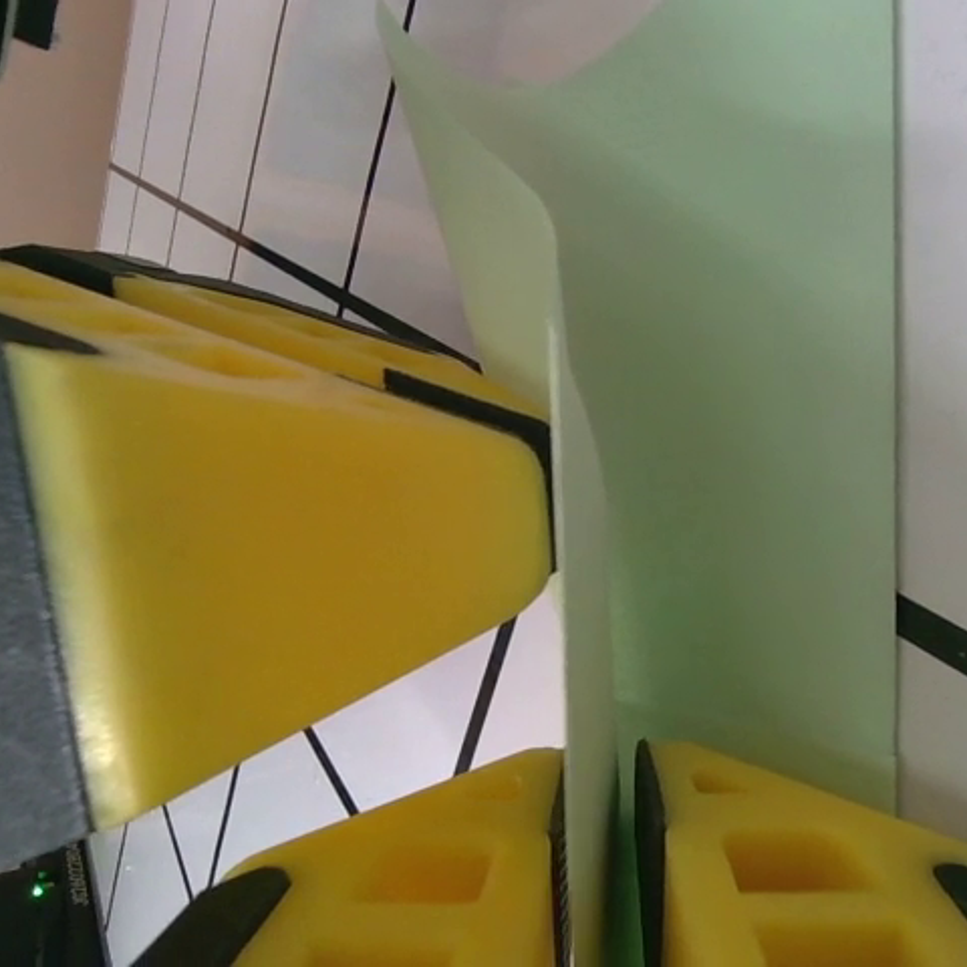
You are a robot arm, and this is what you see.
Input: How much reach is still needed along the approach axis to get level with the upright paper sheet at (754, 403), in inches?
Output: 1.0 in along the approach axis.
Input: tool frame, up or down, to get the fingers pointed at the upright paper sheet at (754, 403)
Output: It's up.
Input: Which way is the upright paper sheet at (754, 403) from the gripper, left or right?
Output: Right, as far as I can tell.
